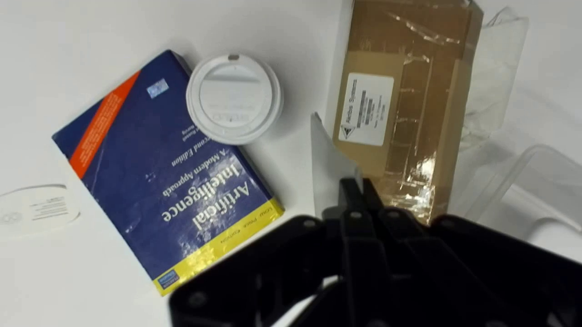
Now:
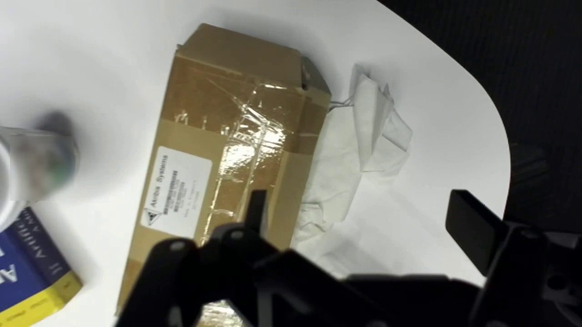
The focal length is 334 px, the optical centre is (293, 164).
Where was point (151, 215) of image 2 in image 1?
[346, 130]
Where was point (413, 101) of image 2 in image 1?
[554, 12]
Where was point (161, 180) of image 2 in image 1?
[353, 101]
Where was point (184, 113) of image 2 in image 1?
[368, 42]
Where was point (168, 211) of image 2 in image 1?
[361, 125]
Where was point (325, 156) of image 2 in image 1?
[477, 71]
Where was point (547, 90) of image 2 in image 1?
out of view
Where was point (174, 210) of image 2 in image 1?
[366, 123]
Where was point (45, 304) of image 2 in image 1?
[270, 212]
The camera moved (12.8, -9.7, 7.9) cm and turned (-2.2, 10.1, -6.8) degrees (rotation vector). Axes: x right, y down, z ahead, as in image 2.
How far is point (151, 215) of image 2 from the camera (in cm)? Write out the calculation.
In image 1: (346, 130)
Lens distortion: small
Corrected for the turn = (346, 130) rotated by (2.2, -10.1, 6.8) degrees = (291, 121)
Disparity in x = 291 - 151 = 140 px
Pixels from centre = 291 - 293 = -2 px
Depth = (focal length * move right - pixels from centre * move ahead) / disparity = (334 * 12.8 - (-2) * 7.9) / 140 = (4275.2 - (-15.8)) / 140 = 4291 / 140 = 30.6 cm
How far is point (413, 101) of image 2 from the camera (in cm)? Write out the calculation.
In image 1: (554, 12)
Lens distortion: small
Corrected for the turn = (554, 12) rotated by (2.2, -10.1, 6.8) degrees = (488, 40)
Disparity in x = 488 - 413 = 75 px
Pixels from centre = 488 - 293 = 195 px
Depth = (focal length * move right - pixels from centre * move ahead) / disparity = (334 * 12.8 - 195 * 7.9) / 75 = (4275.2 - 1540.5) / 75 = 2734.7 / 75 = 36.5 cm
